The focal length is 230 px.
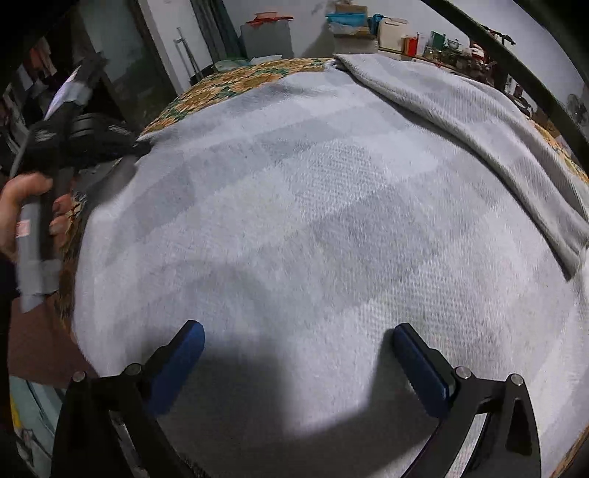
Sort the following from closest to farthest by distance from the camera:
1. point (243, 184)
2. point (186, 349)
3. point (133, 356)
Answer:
1. point (186, 349)
2. point (133, 356)
3. point (243, 184)

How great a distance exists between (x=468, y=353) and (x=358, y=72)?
33.9 cm

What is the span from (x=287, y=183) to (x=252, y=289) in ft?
0.261

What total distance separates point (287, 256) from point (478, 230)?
5.20 inches

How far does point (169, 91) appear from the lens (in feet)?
5.117

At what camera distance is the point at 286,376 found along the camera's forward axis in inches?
4.13

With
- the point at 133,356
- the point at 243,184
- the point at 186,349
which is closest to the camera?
the point at 186,349

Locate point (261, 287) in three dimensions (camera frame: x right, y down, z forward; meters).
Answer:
(-0.019, 0.017, 0.129)

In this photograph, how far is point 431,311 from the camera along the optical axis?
0.353 feet

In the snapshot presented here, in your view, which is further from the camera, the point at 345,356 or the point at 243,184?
the point at 243,184

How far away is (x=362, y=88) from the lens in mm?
218

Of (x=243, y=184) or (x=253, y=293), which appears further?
(x=243, y=184)

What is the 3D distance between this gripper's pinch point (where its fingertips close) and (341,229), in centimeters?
6.0

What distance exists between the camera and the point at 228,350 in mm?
115

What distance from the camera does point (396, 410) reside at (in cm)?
8.8

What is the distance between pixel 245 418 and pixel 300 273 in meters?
0.089

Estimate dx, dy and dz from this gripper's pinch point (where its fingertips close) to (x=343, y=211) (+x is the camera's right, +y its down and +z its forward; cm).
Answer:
(2.9, -6.5, 1.2)

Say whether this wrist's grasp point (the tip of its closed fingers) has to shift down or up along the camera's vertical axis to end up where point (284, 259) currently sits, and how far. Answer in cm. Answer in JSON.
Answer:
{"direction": "up", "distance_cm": 3.5}

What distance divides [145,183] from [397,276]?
0.250 meters

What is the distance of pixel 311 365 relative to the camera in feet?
0.348

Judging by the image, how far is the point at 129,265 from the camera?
151mm

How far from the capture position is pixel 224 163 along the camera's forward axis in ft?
0.594

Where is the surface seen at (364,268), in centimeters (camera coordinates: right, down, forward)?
(3.9, 0.6, 12.5)

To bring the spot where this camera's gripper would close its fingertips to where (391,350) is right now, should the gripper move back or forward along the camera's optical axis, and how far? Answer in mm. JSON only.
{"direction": "back", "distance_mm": 26}

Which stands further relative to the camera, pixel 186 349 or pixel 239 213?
pixel 239 213

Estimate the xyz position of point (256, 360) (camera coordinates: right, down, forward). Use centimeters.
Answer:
(-2.1, 5.5, 11.0)

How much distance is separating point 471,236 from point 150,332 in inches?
8.81
